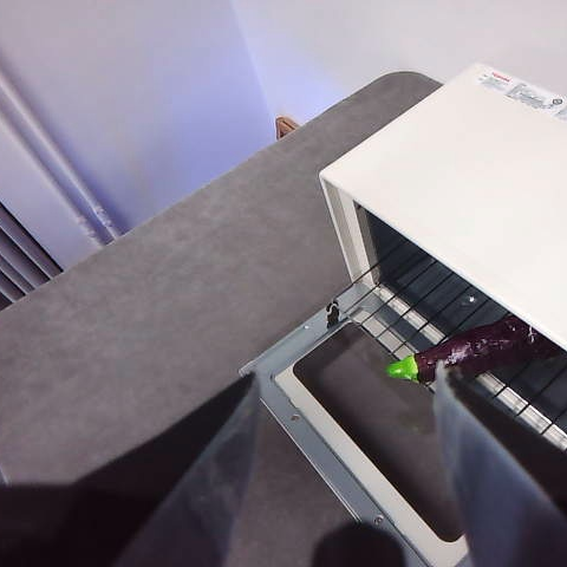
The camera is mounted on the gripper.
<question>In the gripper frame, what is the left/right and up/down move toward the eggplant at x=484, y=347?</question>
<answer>right by 108 millimetres and down by 132 millimetres</answer>
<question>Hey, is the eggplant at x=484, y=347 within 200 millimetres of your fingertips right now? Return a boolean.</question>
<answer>false</answer>
